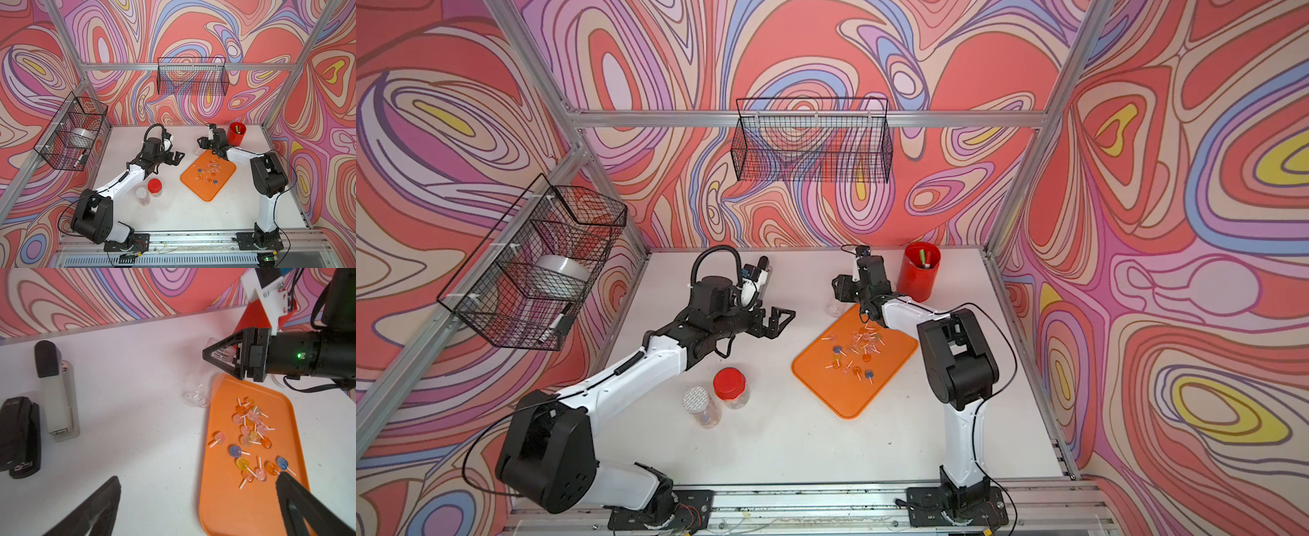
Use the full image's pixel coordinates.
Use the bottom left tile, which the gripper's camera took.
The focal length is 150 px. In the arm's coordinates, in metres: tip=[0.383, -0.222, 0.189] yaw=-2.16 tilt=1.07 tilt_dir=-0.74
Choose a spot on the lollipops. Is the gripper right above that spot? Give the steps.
Lollipops: pixel (252, 435)
Where the gripper would land: (162, 496)
Error right in the picture ≈ 0.182 m
Error up in the picture ≈ 0.106 m
Picture right, in the arm's axes = (cos(yaw), sin(yaw)) = (cos(-2.16), sin(-2.16)) = (-0.556, -0.831)
Picture up, in the arm's axes = (-sin(yaw), cos(yaw)) = (0.831, -0.556)
Move = error right * picture right + error up * picture up = 0.182 * (-0.556, -0.831) + 0.106 * (0.831, -0.556) = (-0.013, -0.210) m
Goal = tip + move = (0.383, -0.222) + (-0.013, -0.210) = (0.370, -0.432) m
Distance to move = sqrt((-0.013)^2 + (-0.210)^2) = 0.210 m
Lined up (within 0.02 m)? 0.210 >= 0.02, so no
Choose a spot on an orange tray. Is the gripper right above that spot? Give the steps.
Orange tray: pixel (243, 507)
Where the gripper would land: (162, 496)
Error right in the picture ≈ 0.139 m
Error up in the picture ≈ -0.014 m
Picture right, in the arm's axes = (cos(yaw), sin(yaw)) = (cos(-2.16), sin(-2.16)) = (-0.556, -0.831)
Picture up, in the arm's axes = (-sin(yaw), cos(yaw)) = (0.831, -0.556)
Move = error right * picture right + error up * picture up = 0.139 * (-0.556, -0.831) + (-0.014) * (0.831, -0.556) = (-0.089, -0.108) m
Goal = tip + move = (0.383, -0.222) + (-0.089, -0.108) = (0.294, -0.330) m
Distance to move = sqrt((-0.089)^2 + (-0.108)^2) = 0.140 m
Lined up (within 0.02 m)? 0.140 >= 0.02, so no
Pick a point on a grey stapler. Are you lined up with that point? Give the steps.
Grey stapler: pixel (57, 407)
Where the gripper would land: (162, 496)
Error right in the picture ≈ -0.167 m
Error up in the picture ≈ 0.101 m
Picture right, in the arm's axes = (cos(yaw), sin(yaw)) = (cos(-2.16), sin(-2.16)) = (-0.556, -0.831)
Picture up, in the arm's axes = (-sin(yaw), cos(yaw)) = (0.831, -0.556)
Move = error right * picture right + error up * picture up = -0.167 * (-0.556, -0.831) + 0.101 * (0.831, -0.556) = (0.177, 0.083) m
Goal = tip + move = (0.383, -0.222) + (0.177, 0.083) = (0.560, -0.139) m
Distance to move = sqrt(0.177^2 + 0.083^2) = 0.195 m
Lined up (within 0.02 m)? 0.195 >= 0.02, so no
